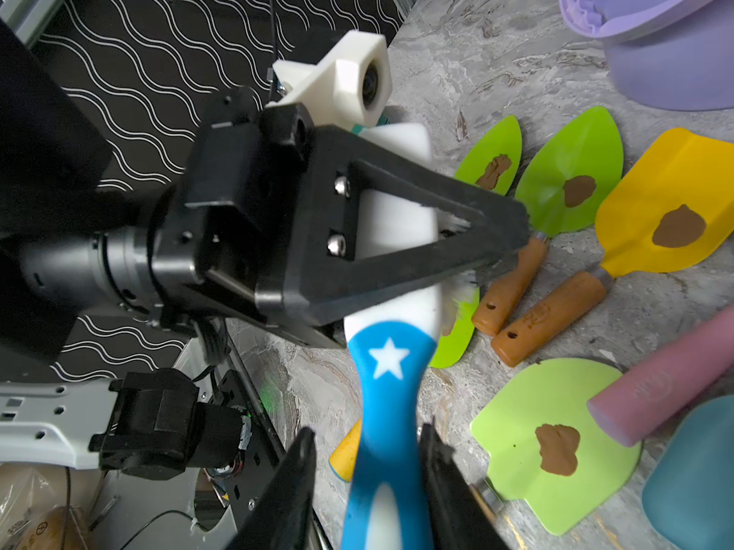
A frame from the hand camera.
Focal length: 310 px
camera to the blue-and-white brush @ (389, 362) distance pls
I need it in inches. 3.5 inches
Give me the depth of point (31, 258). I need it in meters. 0.128 meters
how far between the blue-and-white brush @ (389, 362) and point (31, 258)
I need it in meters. 0.154 meters
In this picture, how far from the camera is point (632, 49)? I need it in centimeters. 20.4 centimeters
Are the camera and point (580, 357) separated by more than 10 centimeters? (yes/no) yes
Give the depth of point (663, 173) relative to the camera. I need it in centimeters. 21.1 centimeters
